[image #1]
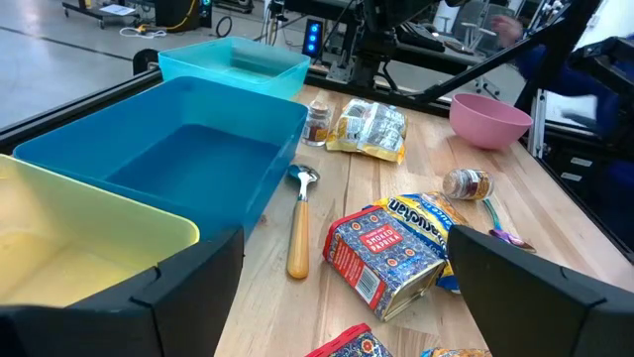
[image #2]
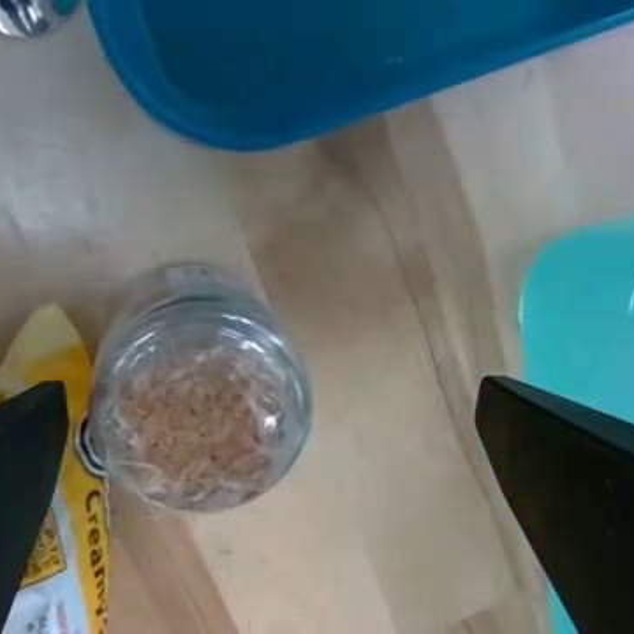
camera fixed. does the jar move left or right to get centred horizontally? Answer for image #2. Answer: right
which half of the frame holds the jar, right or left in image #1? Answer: right
